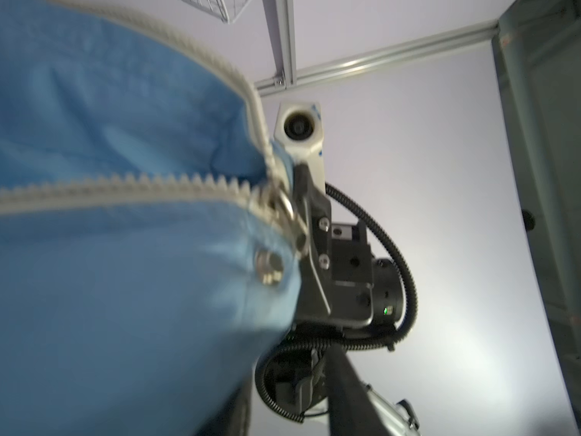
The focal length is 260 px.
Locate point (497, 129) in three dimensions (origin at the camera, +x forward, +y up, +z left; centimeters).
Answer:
(70.4, 22.3, -55.1)

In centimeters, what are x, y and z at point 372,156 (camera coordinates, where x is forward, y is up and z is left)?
(71.5, 15.9, -22.5)

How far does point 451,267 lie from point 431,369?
26.7cm

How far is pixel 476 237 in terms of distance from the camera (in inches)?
28.11

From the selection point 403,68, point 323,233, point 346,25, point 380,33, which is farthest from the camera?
point 403,68

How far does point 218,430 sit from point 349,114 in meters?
0.743

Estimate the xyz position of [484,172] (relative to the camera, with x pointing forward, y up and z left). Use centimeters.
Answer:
(71.0, 11.4, -51.9)

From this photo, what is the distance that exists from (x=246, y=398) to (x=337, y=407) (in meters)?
0.025

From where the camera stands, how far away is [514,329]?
71.1 cm

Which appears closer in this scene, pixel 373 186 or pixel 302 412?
pixel 302 412

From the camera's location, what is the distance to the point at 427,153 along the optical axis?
2.336ft

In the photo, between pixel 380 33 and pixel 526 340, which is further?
pixel 526 340

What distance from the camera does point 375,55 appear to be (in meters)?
0.675

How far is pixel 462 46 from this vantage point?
0.691 metres

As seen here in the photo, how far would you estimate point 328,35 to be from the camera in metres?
0.574

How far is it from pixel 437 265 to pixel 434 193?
0.183 m

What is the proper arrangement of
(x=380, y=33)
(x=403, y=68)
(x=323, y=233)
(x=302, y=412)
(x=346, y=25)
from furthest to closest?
(x=403, y=68)
(x=380, y=33)
(x=346, y=25)
(x=302, y=412)
(x=323, y=233)

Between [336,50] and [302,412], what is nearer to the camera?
[302,412]

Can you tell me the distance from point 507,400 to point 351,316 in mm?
899

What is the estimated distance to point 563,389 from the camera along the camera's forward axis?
0.711m

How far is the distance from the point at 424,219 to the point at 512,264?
256 mm

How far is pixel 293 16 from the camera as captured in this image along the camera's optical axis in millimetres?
472

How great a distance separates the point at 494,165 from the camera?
0.708 m
